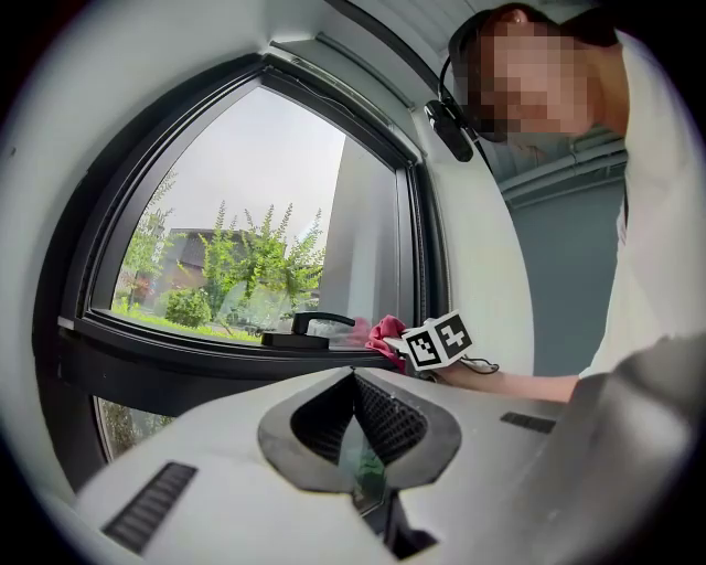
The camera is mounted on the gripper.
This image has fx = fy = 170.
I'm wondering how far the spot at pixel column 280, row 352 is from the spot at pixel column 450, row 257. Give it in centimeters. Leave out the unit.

53.4

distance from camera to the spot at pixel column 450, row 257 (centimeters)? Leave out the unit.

48.9

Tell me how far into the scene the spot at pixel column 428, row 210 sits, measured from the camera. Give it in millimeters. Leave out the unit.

545

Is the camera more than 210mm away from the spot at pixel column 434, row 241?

Yes.

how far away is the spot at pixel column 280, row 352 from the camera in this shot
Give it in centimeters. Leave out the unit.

21.8

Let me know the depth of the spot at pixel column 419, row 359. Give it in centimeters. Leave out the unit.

23.7

